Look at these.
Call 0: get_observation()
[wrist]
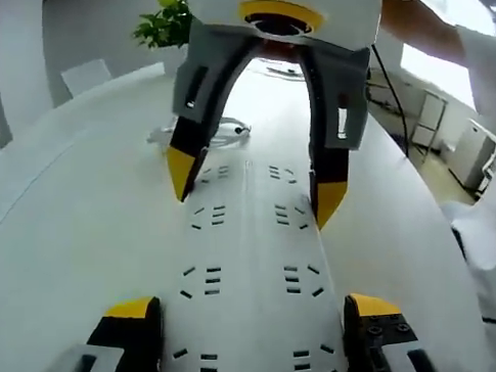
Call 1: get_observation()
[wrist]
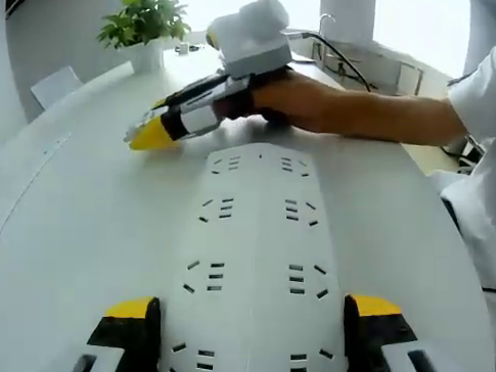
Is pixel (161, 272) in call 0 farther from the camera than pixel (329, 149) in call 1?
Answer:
Nope.
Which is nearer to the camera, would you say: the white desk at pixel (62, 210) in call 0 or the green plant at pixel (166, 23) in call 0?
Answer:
The white desk.
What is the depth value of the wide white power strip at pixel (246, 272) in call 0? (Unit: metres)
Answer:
0.097 m.
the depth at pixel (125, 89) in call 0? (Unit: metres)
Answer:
0.626 m.
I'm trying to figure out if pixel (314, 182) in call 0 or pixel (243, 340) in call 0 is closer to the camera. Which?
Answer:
Pixel (243, 340) in call 0.
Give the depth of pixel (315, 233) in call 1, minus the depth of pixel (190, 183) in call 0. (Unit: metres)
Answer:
-0.032 m.
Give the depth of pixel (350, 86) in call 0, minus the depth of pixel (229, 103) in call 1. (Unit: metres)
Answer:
-0.093 m.
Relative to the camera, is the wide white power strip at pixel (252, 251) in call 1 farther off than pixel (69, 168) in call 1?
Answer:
Nope.
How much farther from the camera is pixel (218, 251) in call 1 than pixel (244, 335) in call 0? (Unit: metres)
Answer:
0.036 m.
